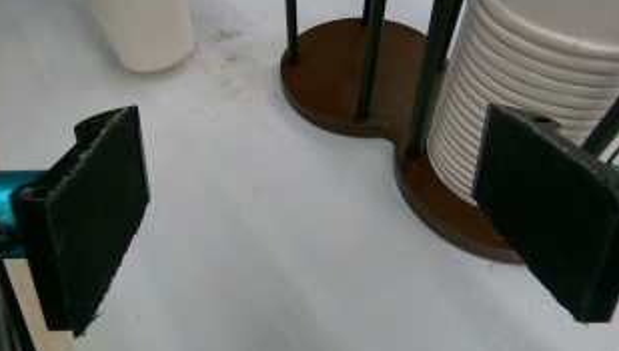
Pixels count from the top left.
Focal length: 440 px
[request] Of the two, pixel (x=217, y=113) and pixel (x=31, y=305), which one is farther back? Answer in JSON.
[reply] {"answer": "pixel (x=217, y=113)"}
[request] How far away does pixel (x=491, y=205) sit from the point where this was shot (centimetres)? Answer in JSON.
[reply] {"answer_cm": 10.5}
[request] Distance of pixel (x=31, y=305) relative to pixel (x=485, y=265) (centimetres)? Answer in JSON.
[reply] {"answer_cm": 21.1}
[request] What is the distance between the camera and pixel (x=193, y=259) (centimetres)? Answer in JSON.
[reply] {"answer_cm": 20.9}
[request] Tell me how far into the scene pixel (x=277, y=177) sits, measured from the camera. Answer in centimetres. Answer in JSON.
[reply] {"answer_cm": 23.9}
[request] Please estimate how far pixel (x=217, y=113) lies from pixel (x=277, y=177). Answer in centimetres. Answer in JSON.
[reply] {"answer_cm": 6.5}
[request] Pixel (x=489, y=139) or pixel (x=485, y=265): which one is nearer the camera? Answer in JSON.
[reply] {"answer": "pixel (x=489, y=139)"}
